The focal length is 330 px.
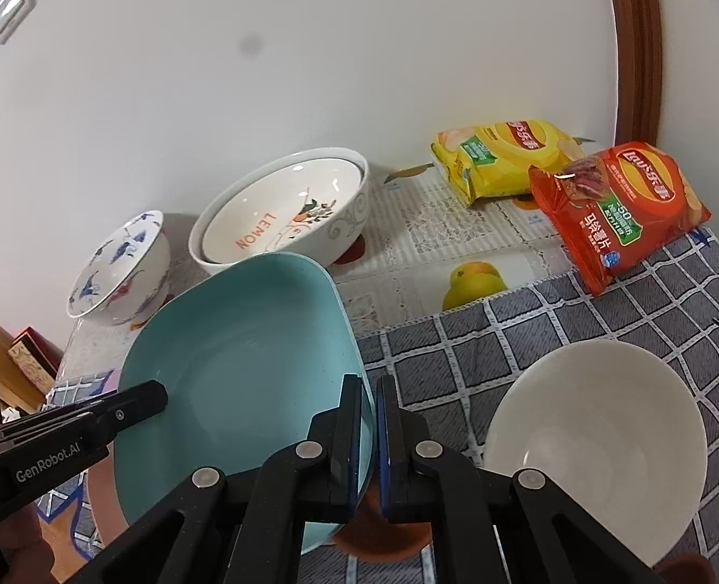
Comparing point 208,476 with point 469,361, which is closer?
point 208,476

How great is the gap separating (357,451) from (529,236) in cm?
27.2

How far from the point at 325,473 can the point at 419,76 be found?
0.41m

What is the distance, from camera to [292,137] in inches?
14.77

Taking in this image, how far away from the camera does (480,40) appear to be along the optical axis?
0.30 m

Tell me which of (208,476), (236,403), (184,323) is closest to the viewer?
(208,476)

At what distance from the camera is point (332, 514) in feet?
0.21

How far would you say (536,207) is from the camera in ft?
0.99

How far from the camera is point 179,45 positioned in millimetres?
264

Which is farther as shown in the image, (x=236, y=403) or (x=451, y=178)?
(x=451, y=178)

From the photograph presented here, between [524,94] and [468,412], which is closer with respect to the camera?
[468,412]

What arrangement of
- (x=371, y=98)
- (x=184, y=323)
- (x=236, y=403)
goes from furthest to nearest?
(x=371, y=98)
(x=184, y=323)
(x=236, y=403)

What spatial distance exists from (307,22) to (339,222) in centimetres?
25.2

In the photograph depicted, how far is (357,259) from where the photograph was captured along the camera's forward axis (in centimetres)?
32.0

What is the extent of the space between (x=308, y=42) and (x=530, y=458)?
1.406ft

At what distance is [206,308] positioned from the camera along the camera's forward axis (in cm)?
17.8

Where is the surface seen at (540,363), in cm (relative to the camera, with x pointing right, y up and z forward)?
(8.9, -3.5, 14.2)

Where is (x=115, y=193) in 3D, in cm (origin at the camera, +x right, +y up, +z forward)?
(-35.7, 14.6, 37.3)

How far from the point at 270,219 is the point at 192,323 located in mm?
234

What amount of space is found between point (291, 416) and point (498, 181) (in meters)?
0.28

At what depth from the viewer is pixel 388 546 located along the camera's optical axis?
131mm

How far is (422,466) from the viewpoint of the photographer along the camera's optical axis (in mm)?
70

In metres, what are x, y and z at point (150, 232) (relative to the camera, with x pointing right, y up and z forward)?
(-0.296, 0.086, 0.396)
